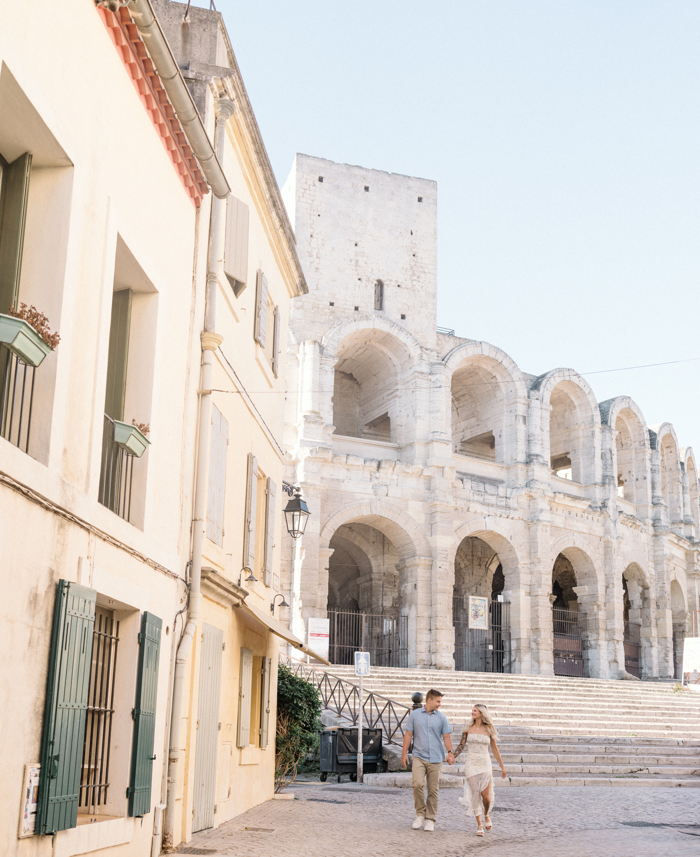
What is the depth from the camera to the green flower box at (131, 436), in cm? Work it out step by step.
Opposite edges: (114, 422), (148, 445)
Actual size parallel to the image plane ≈ 29.5 cm
Size in the image = √((148 − 114)² + (445 − 422)²) = 41 px
Focal length ≈ 940 px
Depth = focal length × actual size ÷ size in the image = 940 × 29.5 ÷ 41 = 676.3 cm
